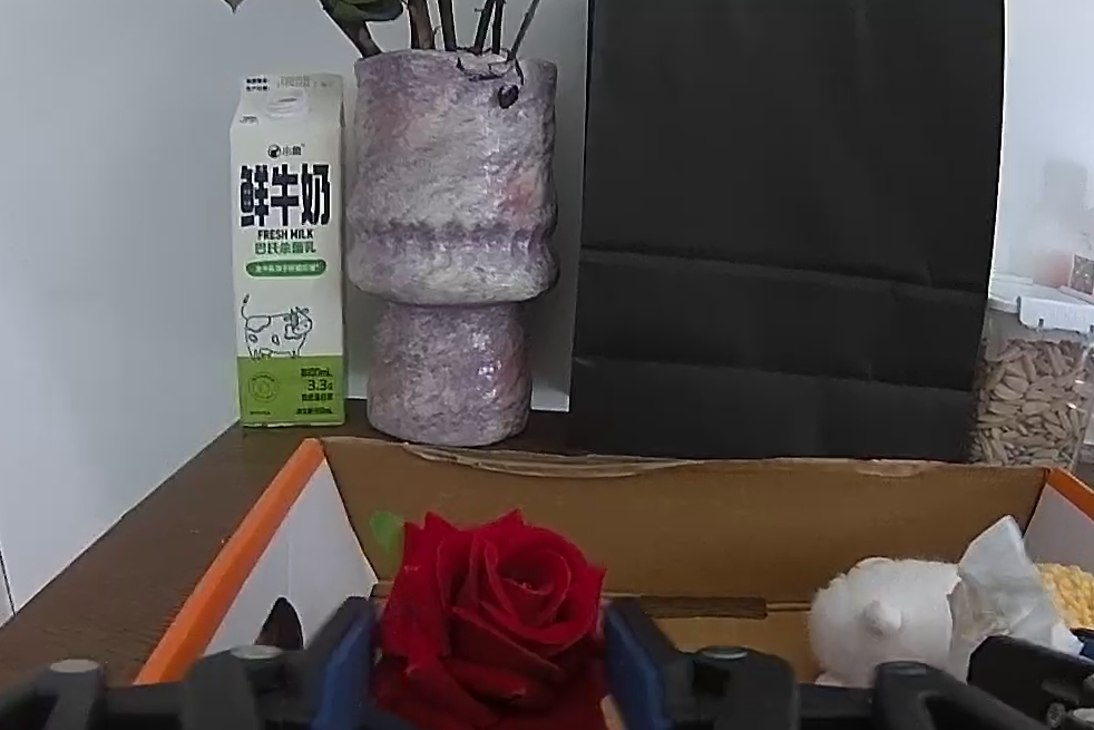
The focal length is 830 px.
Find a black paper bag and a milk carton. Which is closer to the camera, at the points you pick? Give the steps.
Black paper bag: at (791, 129), depth ≈ 43.6 cm
Milk carton: at (290, 119), depth ≈ 49.0 cm
Comparison: 43.6 < 49.0
Closer to the camera: black paper bag
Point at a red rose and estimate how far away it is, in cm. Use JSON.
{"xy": [488, 622], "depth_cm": 14.0}
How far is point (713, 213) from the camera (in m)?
0.46
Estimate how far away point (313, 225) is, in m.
0.51
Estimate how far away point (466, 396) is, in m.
0.51
